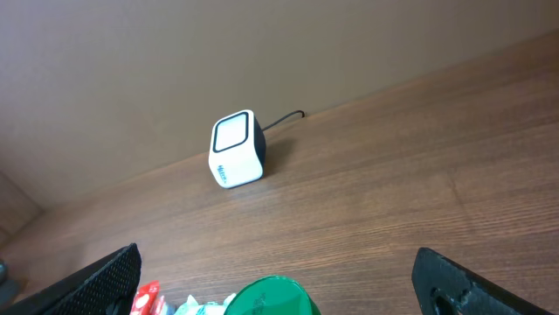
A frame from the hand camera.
If you widened the canvas to add room next to the green lid at <274, 297> on the side away from the package at <146, 294>, which edge would you extend, left or right?
right
If you sort the green lid at <274, 297> and the package at <146, 294> by negative x ascending, which is at index 0, the package at <146, 294> or the green lid at <274, 297>?
the green lid
